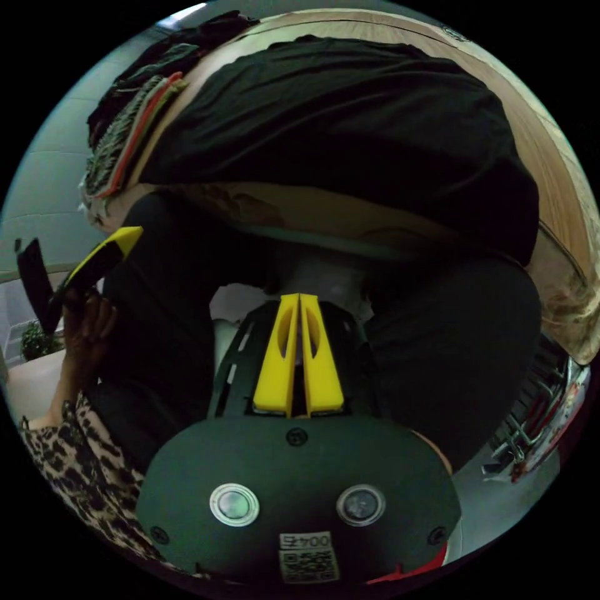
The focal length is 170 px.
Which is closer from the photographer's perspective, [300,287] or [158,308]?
[158,308]

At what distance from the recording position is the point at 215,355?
0.338 m

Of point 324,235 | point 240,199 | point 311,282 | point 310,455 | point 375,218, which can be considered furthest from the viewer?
point 311,282

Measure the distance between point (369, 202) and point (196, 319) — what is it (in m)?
0.360

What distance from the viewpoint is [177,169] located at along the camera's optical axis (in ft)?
0.661

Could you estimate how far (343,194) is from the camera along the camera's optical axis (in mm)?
183

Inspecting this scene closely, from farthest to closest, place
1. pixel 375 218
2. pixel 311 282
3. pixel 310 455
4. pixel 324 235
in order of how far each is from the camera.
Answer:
pixel 311 282, pixel 324 235, pixel 375 218, pixel 310 455

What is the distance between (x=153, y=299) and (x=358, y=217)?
1.122 feet

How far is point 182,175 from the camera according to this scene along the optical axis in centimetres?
20.7

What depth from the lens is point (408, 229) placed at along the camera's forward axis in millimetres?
196

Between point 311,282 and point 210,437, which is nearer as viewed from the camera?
point 210,437

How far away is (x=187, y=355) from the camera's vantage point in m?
0.269

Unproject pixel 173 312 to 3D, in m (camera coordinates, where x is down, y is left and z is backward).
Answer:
(0.016, 0.226, -0.257)

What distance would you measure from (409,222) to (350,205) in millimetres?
79

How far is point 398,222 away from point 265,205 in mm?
204

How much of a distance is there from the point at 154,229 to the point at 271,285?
1.918 feet

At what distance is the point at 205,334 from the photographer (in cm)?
33.4

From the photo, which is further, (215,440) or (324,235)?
(324,235)

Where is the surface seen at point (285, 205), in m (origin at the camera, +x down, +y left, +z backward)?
(-0.152, 0.025, -0.245)

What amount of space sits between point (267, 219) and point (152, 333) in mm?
284

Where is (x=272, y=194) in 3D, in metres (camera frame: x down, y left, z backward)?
(-0.159, 0.043, -0.222)

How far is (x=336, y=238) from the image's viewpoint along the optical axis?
11.73 inches

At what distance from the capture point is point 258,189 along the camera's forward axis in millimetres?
215
